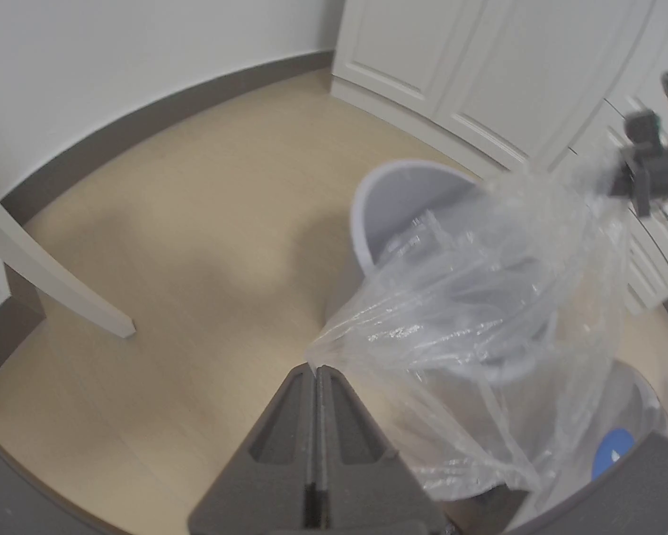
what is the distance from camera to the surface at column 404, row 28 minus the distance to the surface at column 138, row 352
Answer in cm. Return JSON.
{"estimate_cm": 21.3}
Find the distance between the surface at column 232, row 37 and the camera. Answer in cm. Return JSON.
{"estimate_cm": 49.8}
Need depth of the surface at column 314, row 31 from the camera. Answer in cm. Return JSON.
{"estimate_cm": 73.4}
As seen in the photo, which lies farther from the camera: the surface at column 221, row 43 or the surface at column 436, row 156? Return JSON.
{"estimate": "surface at column 436, row 156"}
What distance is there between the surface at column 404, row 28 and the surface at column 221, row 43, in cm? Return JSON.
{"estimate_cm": 54.4}
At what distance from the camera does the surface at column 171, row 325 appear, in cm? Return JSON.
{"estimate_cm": 33.1}
